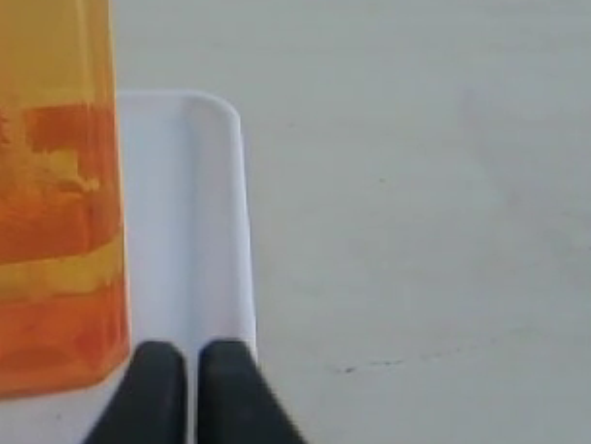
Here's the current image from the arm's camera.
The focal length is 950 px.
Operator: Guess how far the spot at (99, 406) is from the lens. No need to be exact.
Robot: 33 cm
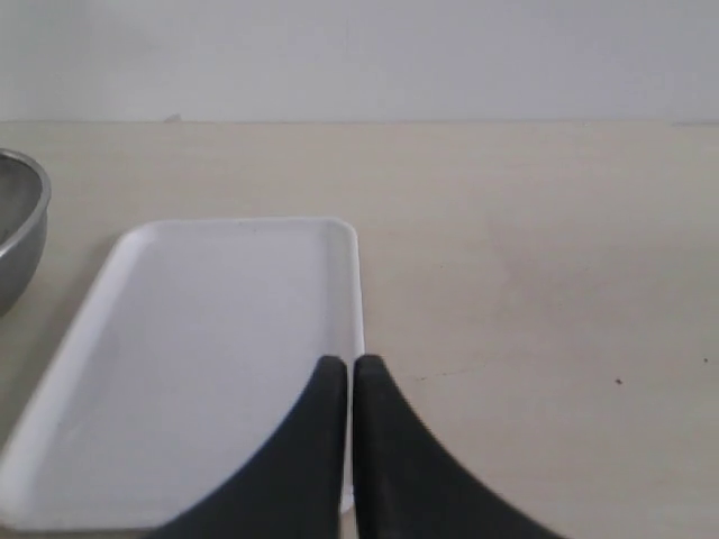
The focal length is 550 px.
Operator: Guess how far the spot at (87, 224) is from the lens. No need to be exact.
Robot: 49 cm
